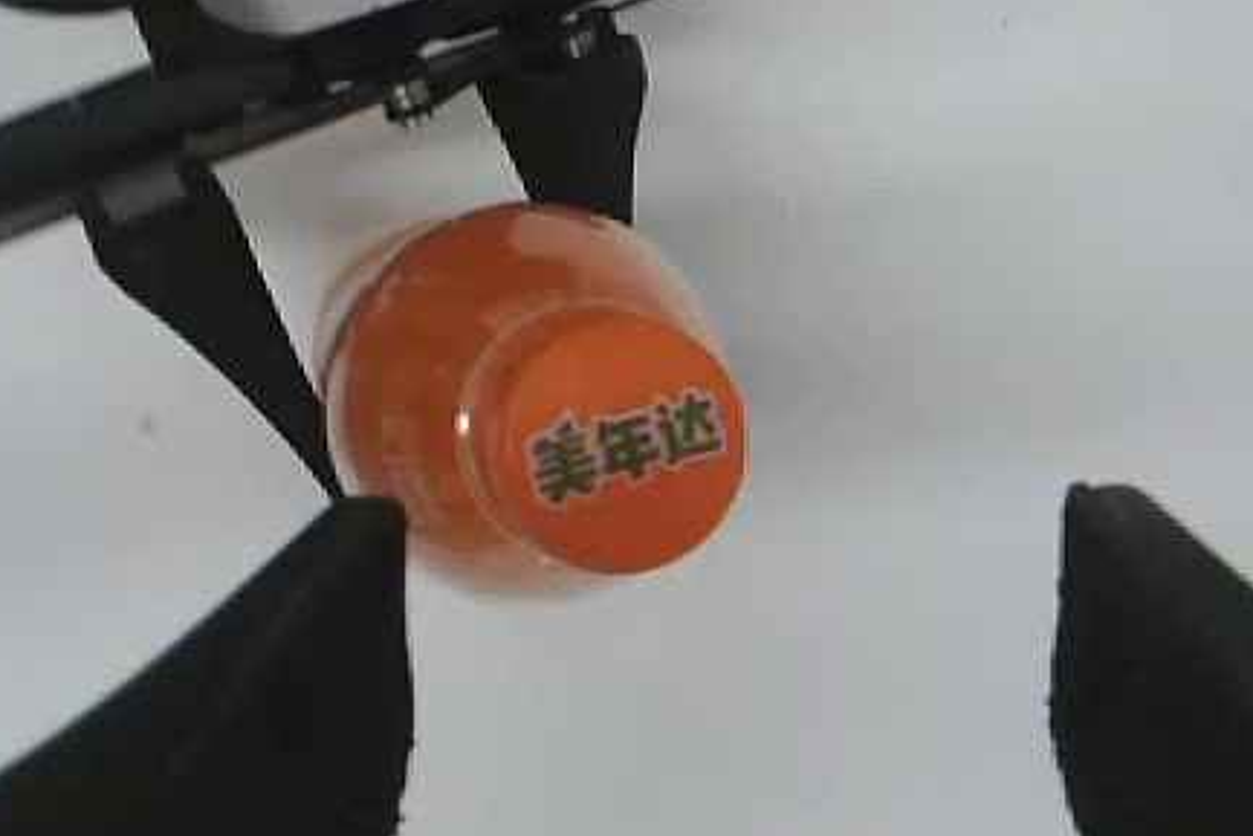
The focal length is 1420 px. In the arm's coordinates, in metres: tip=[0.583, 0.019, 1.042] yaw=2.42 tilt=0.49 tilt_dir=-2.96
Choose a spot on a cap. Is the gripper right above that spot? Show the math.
Cap: pixel (629, 444)
Where the gripper would land: (624, 513)
Offset right in the image ≈ 0.000 m
Offset up in the image ≈ 0.008 m
Image right, in the arm's axes = (cos(yaw), sin(yaw)) = (cos(2.42), sin(2.42)) = (-0.751, 0.661)
Image up, in the arm's axes = (-sin(yaw), cos(yaw)) = (-0.661, -0.751)
Move = offset right × image right + offset up × image up = 0.000 × (-0.751, 0.661) + 0.008 × (-0.661, -0.751) = (-0.005, -0.006) m
Target = tip + move = (0.583, 0.019) + (-0.005, -0.006) = (0.578, 0.013) m
Distance to move = √((-0.005)² + (-0.006)²) = 0.008 m
Lined up (within 0.02 m)? 0.008 < 0.02, so yes
